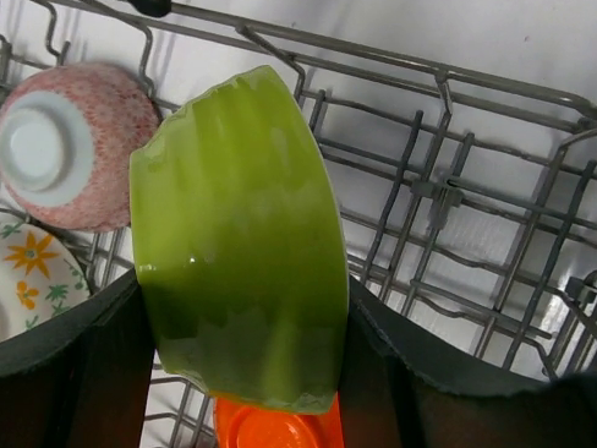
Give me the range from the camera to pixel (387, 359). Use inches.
3.2 in
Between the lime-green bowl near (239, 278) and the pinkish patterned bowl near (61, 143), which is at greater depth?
The pinkish patterned bowl
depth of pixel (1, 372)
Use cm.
6.2 cm
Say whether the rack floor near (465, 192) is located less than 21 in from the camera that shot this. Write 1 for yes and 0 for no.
1
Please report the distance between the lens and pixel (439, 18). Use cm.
25.9 cm
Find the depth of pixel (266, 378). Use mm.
119 mm
